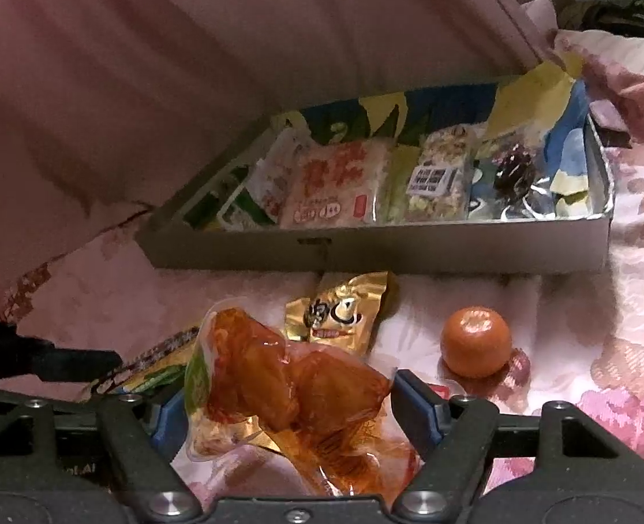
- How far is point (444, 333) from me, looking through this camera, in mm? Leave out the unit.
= 196
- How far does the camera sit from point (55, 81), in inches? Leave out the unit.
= 16.0
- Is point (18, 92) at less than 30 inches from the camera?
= yep
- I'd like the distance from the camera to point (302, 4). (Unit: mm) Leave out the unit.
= 407
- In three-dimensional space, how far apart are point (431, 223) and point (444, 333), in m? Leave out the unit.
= 0.058
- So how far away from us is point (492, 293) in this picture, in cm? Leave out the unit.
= 22.3
